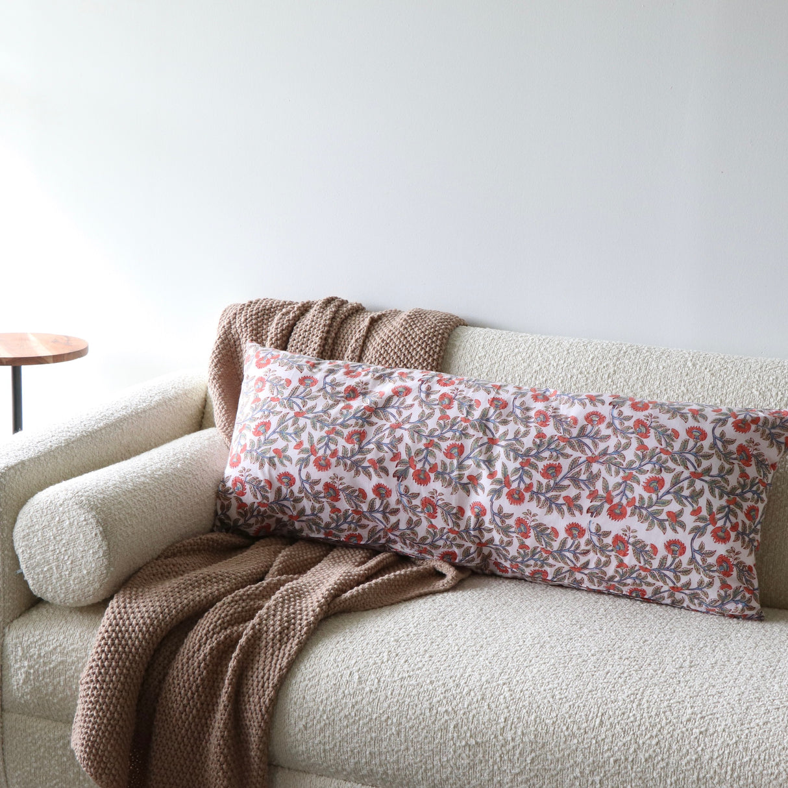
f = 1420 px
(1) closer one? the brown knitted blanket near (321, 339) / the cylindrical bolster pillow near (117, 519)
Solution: The cylindrical bolster pillow.
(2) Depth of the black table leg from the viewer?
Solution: 2.82 m.
